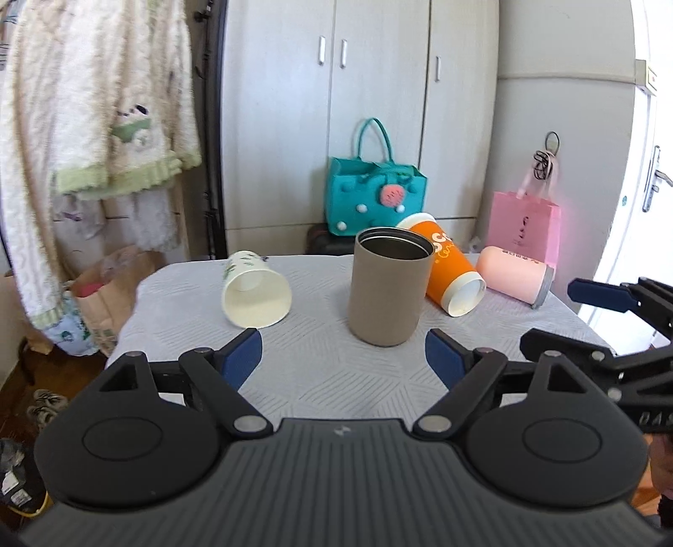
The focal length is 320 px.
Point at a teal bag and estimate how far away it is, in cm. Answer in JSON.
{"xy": [365, 194], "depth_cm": 88.9}
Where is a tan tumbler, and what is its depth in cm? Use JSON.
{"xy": [391, 306], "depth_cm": 28.4}
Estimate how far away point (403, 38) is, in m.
0.880
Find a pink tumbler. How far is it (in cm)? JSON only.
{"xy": [512, 274], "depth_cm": 38.8}
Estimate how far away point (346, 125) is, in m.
0.977
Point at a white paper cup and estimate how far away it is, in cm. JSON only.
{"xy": [255, 293], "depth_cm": 31.9}
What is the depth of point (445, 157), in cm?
114.4
